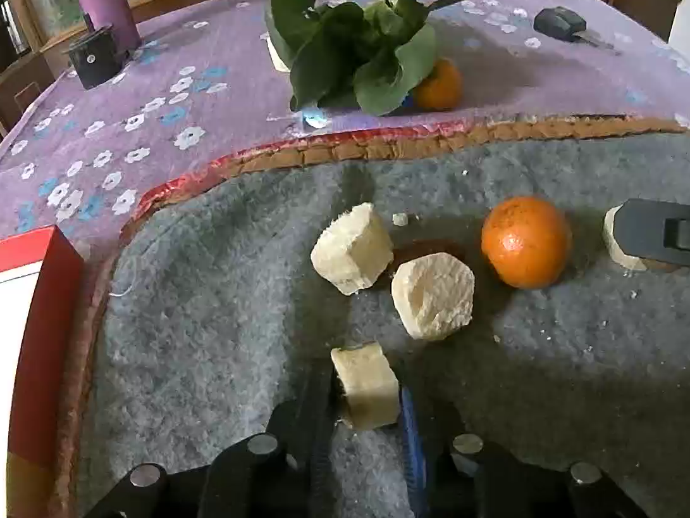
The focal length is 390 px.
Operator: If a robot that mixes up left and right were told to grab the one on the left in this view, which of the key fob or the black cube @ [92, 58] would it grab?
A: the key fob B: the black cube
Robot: A: the key fob
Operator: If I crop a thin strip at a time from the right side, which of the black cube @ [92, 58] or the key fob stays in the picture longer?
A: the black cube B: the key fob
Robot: A: the black cube
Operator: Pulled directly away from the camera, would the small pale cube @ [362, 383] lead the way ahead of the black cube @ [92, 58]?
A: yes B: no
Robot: B: no
